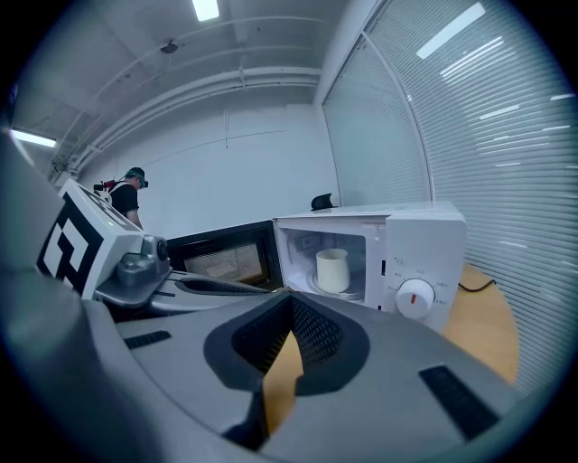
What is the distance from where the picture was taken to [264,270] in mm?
441

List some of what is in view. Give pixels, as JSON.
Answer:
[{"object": "white round dial", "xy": [417, 296]}]

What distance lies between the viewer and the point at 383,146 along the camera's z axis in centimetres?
82.7

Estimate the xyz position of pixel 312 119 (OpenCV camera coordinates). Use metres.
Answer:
(0.325, -1.680, 1.783)

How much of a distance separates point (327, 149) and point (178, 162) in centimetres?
220.7

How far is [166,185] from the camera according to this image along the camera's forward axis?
1.607 metres

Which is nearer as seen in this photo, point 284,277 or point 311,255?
point 284,277

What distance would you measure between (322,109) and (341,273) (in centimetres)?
215.9

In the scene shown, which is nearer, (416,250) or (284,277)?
(416,250)

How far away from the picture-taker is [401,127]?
618 millimetres

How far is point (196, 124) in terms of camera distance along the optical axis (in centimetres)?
159.1

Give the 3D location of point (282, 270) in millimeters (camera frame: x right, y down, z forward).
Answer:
(-30, 147, 458)

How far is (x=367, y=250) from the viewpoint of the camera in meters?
0.192

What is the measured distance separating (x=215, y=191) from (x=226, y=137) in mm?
834

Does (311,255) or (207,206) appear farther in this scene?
(207,206)

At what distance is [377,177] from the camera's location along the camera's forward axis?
0.994 metres

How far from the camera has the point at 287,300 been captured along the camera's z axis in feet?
0.314

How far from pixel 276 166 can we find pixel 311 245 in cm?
156.7
